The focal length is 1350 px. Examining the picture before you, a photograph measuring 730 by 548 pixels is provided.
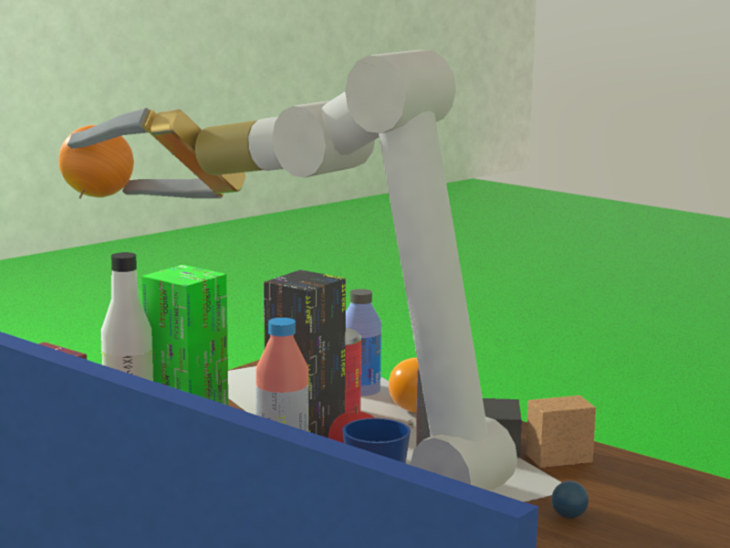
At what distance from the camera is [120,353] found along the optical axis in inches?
63.04

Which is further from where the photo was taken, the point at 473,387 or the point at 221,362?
the point at 221,362

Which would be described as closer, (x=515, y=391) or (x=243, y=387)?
(x=243, y=387)

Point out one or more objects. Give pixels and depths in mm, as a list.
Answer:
- box (560, 431): 1576 mm

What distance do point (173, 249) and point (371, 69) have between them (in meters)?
4.375

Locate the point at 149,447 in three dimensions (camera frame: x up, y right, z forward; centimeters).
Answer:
(-12.0, -14.9, 93.1)

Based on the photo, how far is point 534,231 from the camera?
228.22 inches

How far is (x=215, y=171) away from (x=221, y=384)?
45.4cm

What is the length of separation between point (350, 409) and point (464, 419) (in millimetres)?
584

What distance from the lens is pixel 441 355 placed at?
1129 mm

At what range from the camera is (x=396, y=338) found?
429.7 centimetres

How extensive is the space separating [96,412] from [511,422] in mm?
736

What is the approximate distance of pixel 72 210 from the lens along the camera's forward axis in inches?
212.32

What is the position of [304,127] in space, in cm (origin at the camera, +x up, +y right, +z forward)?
(12.9, -5.3, 118.7)

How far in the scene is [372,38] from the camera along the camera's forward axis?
631.0 cm

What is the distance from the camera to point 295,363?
1505 millimetres

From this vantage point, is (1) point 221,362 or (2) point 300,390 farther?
(1) point 221,362

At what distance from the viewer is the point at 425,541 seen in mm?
783
